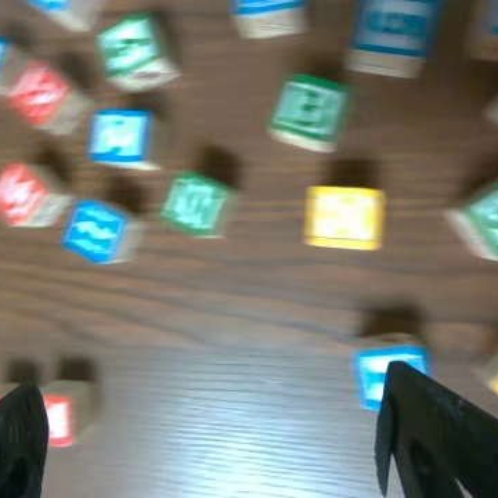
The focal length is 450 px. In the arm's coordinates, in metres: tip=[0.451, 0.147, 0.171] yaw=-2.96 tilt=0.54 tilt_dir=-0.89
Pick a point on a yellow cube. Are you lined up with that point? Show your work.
Yellow cube: at (345, 208)
Going straight down, the gripper lands at: (284, 317)
Gap right in the picture ≈ 0.033 m
Gap up in the picture ≈ 0.059 m
Picture right, in the arm's axes = (cos(yaw), sin(yaw)) = (cos(-2.96), sin(-2.96)) = (-0.984, -0.181)
Picture up, in the arm's axes = (-sin(yaw), cos(yaw)) = (0.181, -0.984)
Move = gap right × picture right + gap up × picture up = 0.033 × (-0.984, -0.181) + 0.059 × (0.181, -0.984) = (-0.022, -0.064) m
Target = tip + move = (0.451, 0.147) + (-0.022, -0.064) = (0.429, 0.083) m
Length of the move = √((-0.022)² + (-0.064)²) = 0.068 m
Lined up (within 0.02 m)? 0.068 ≥ 0.02, so no
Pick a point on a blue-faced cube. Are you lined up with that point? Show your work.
Blue-faced cube: at (101, 235)
Going straight down, the gripper lands at: (284, 317)
Gap right in the picture ≈ -0.102 m
Gap up in the picture ≈ 0.047 m
Picture right, in the arm's axes = (cos(yaw), sin(yaw)) = (cos(-2.96), sin(-2.96)) = (-0.984, -0.181)
Picture up, in the arm's axes = (-sin(yaw), cos(yaw)) = (0.181, -0.984)
Move = gap right × picture right + gap up × picture up = -0.102 × (-0.984, -0.181) + 0.047 × (0.181, -0.984) = (0.109, -0.028) m
Target = tip + move = (0.451, 0.147) + (0.109, -0.028) = (0.560, 0.119) m
Length of the move = √(0.109² + (-0.028)²) = 0.113 m
Lined up (within 0.02 m)? 0.113 ≥ 0.02, so no
